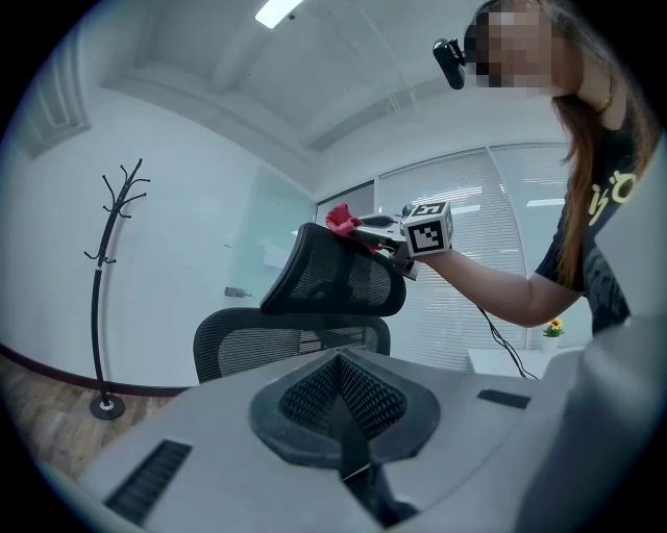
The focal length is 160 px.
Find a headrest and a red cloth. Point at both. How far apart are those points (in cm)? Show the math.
Headrest: pixel (335, 276), depth: about 32.0 cm
Red cloth: pixel (341, 219), depth: about 32.5 cm
Gap across the image: about 12.2 cm
Depth gap = 32.5 - 32.0 = 0.5 cm
Total distance = sqrt(gap across the image^2 + depth gap^2) = sqrt(12.2^2 + 0.5^2) = 12.2 cm
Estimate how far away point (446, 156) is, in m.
1.06
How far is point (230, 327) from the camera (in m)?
0.22
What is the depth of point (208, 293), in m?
1.12
